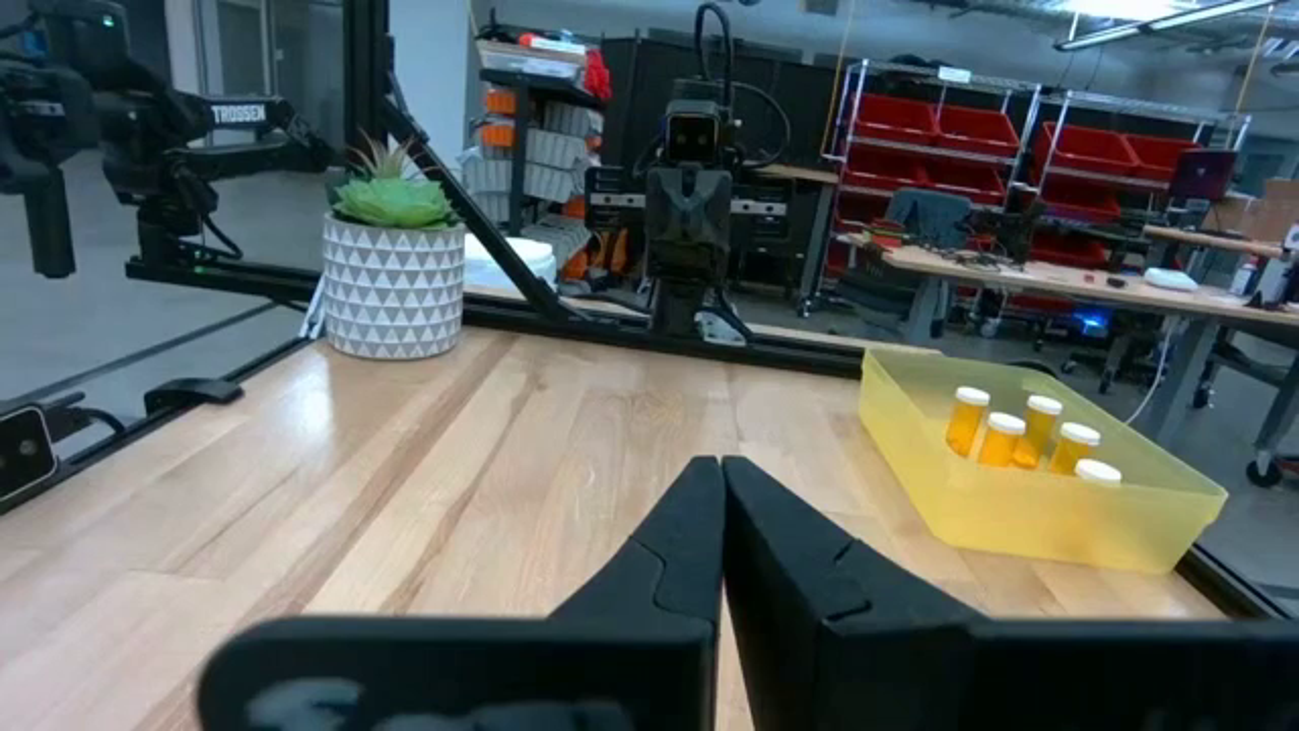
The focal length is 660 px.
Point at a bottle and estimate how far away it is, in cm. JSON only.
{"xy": [971, 399], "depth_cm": 56.2}
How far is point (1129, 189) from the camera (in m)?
4.153
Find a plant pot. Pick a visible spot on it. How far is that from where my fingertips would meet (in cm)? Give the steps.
Where the fingertips would meet: pixel (716, 481), depth ~ 10.9 cm
Plant pot: pixel (394, 267), depth ~ 59.2 cm
Forward = object depth - fingertip depth = 59.2 - 10.9 = 48.3 cm
Right of the fingertips ~ -24.3 cm
Down from the fingertips ~ -11.1 cm
Total distance = sqrt(forward**2 + right**2 + down**2) = sqrt(48.3**2 + (-24.3)**2 + (-11.1)**2) = 55.2 cm
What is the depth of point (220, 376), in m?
0.533
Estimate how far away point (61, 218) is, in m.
0.604
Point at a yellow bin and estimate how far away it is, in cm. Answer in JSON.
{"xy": [1017, 510], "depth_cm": 43.3}
